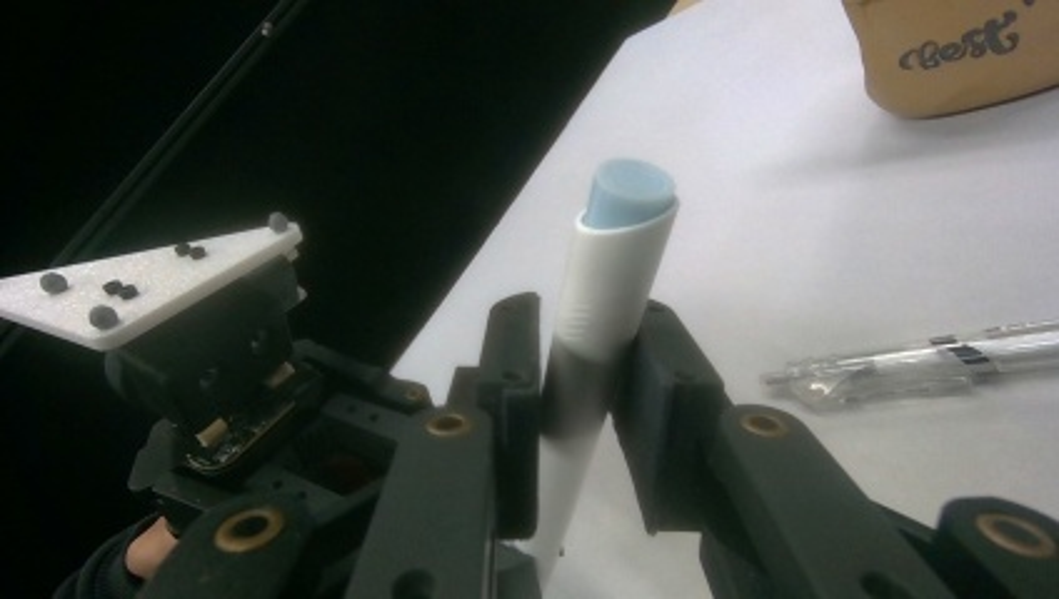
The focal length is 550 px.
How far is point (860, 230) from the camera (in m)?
0.209
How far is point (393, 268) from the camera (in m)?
1.230
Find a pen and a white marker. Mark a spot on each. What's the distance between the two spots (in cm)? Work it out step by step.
Pen: pixel (935, 368), depth ≈ 15.4 cm
White marker: pixel (628, 218), depth ≈ 7.3 cm
Offset across the image ≈ 10.7 cm
Depth offset = 15.4 - 7.3 = 8.1 cm
Straight-line distance = sqrt(offset across the image^2 + depth offset^2) = sqrt(10.7^2 + 8.1^2) = 13.4 cm
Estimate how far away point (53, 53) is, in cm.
94.2
